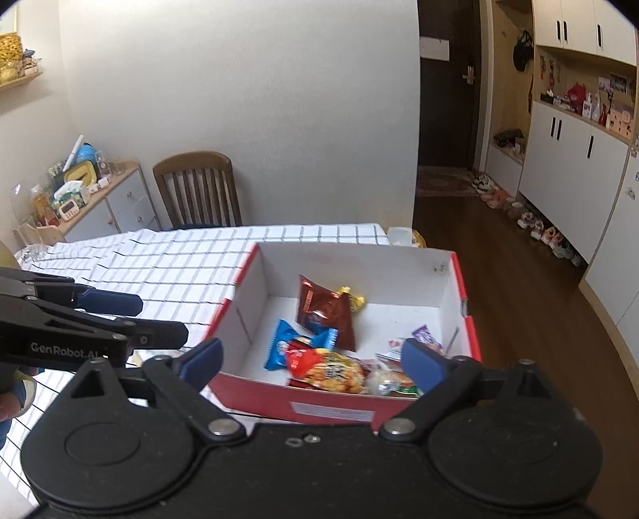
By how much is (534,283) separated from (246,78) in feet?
6.132

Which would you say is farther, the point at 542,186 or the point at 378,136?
the point at 542,186

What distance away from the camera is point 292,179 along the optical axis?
127.0 centimetres

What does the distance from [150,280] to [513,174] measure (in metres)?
2.665

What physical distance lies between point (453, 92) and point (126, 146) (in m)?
2.702

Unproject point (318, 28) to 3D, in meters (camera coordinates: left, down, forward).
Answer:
(-0.021, -0.925, 0.846)

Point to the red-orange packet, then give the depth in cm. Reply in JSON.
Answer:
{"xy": [330, 369], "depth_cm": 28.5}

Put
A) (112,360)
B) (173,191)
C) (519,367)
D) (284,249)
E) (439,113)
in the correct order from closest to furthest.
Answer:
(519,367), (112,360), (284,249), (173,191), (439,113)

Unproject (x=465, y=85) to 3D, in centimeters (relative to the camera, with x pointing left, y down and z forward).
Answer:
(-144.7, -177.8, 214.1)

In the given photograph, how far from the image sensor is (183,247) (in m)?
0.627

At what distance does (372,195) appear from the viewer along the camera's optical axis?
1.309 m

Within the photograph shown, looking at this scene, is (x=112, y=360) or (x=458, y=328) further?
(x=458, y=328)

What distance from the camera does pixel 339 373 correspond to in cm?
28.4

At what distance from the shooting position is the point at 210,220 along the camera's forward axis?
134.1 cm

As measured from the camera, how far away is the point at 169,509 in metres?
0.032

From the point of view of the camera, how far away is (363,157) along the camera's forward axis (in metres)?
1.193

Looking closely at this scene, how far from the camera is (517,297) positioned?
1383mm

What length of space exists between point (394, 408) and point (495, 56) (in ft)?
9.878
